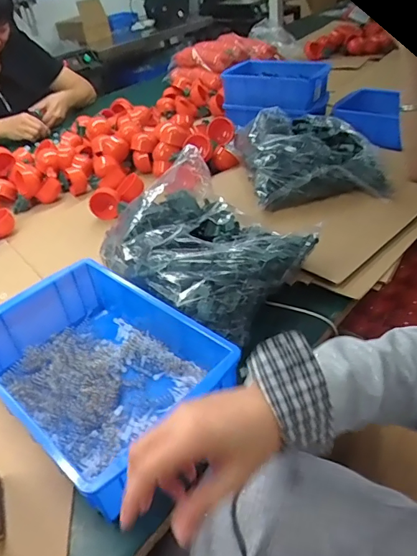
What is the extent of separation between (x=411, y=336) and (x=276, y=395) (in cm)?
18.5

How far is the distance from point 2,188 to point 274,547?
93.9 cm

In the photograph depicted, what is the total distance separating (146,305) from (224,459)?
0.968ft

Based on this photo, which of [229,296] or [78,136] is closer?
[229,296]

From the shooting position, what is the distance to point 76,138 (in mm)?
1152

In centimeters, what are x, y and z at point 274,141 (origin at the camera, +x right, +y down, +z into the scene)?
(12.8, -26.7, 86.4)

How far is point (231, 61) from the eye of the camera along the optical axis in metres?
1.682

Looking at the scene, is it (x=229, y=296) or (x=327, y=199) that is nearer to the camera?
(x=229, y=296)

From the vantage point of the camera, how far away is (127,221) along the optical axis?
686 millimetres

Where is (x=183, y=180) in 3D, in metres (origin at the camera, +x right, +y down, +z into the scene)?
(-0.050, -0.196, 0.883)

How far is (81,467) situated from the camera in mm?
465

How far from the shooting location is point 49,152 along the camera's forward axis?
105.5 centimetres

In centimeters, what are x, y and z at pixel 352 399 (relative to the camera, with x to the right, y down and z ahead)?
(12.2, 10.3, 37.4)

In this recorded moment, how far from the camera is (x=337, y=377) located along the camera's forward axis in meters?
0.371

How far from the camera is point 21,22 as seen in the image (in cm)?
242.6

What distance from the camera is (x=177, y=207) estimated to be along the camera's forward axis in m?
0.713

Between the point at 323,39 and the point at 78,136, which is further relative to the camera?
the point at 323,39

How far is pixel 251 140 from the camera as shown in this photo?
35.27 inches

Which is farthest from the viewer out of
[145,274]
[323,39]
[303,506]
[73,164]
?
[323,39]

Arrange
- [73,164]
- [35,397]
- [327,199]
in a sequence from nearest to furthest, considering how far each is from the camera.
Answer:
[35,397]
[327,199]
[73,164]

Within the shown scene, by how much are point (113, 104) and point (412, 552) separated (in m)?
1.253

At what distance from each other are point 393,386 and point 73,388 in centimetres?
35.8

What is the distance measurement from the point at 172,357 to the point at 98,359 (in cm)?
9.6
